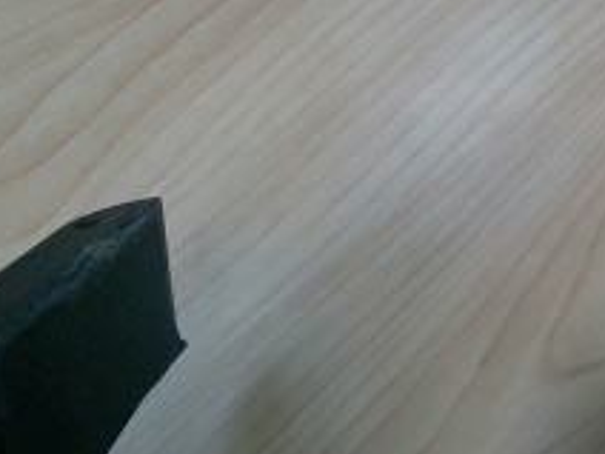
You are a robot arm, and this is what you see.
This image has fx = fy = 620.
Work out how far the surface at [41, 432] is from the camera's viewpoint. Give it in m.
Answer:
0.069 m or so.
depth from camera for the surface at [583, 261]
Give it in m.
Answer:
Depth: 0.118 m.
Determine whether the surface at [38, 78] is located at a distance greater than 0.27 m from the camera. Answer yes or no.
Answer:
no
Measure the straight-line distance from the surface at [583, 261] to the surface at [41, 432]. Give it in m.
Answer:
Around 0.097 m.
